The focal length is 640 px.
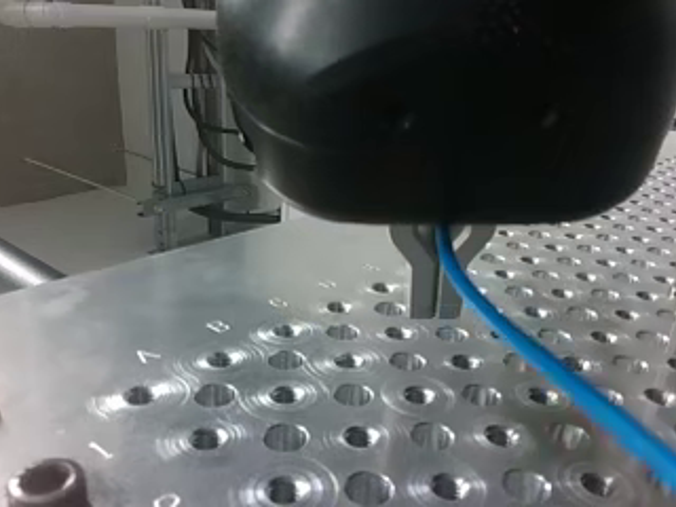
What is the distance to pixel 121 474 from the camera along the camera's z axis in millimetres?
110

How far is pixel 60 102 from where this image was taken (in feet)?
7.622

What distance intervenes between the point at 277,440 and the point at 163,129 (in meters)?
1.832

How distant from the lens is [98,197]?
2430 millimetres

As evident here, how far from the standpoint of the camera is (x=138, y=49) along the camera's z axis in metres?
2.338

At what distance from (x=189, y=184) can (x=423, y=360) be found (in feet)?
6.213

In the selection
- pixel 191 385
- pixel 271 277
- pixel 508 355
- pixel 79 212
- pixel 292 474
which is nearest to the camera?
pixel 292 474

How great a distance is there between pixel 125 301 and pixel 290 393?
0.195 ft

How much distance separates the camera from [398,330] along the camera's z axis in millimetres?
167

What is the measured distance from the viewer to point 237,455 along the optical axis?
116 millimetres

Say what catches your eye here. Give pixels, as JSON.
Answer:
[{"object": "blue cable", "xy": [567, 389]}]

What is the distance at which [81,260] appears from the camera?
1879 millimetres

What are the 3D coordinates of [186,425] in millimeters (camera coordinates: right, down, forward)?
(-28, 33, 123)

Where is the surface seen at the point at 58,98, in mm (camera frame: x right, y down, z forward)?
(-958, -532, 2316)

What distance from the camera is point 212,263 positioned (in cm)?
19.8

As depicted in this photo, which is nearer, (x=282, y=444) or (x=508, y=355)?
(x=282, y=444)

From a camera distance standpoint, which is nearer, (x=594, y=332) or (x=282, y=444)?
(x=282, y=444)

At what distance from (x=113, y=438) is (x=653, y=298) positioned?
0.164 m
